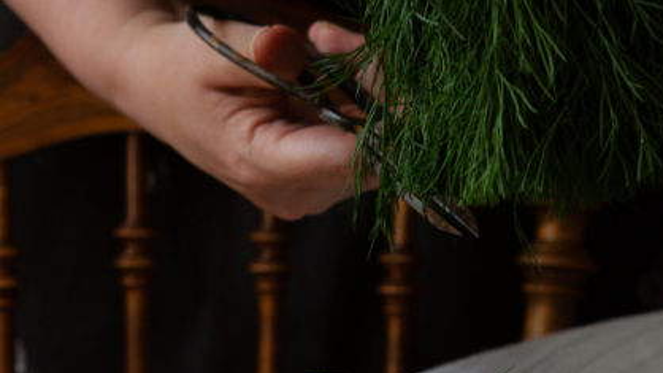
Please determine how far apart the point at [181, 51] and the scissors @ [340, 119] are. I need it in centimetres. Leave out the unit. 18.6
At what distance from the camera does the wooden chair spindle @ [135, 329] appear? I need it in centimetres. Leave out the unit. 83.5
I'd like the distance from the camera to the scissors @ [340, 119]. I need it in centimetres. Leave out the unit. 55.7
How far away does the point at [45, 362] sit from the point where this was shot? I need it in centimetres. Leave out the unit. 99.5
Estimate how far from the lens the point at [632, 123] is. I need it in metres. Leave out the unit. 0.497
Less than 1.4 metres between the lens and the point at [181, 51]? Yes
